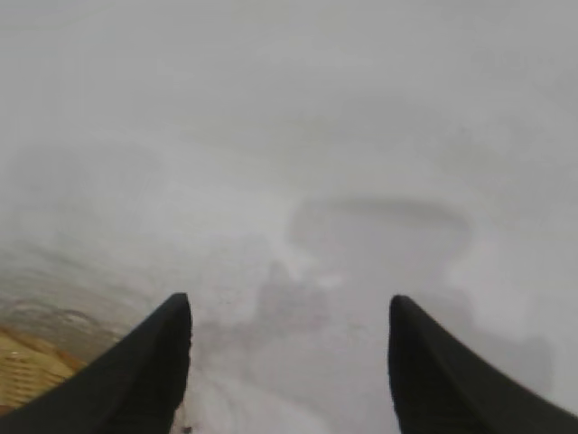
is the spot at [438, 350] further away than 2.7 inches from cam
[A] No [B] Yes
B

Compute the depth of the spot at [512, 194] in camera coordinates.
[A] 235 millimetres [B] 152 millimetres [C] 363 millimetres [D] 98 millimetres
A

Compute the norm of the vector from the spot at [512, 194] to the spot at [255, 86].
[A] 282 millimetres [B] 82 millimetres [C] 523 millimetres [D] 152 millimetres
D

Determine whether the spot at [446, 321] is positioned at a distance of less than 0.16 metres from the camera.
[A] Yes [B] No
B

